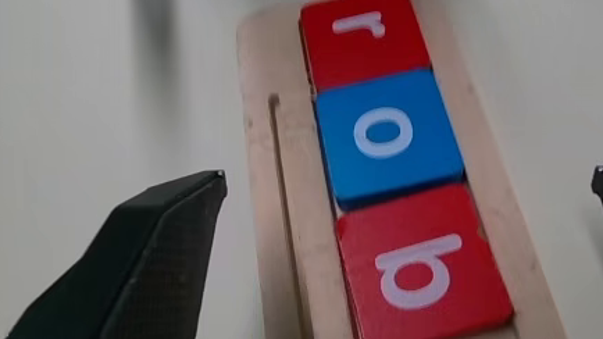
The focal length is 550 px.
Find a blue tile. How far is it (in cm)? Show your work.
Pixel: (386, 135)
Edges: (325, 153), (448, 119)
Apparent size = √((448 - 325)² + (153 - 119)²) = 128 px
Actual size ≈ 3.1 cm
Distance = focal length · actual size / apparent size = 550 · 3.1 / 128 = 13.3 cm
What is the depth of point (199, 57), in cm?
16.2
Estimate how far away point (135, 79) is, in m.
0.160
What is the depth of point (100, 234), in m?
0.071
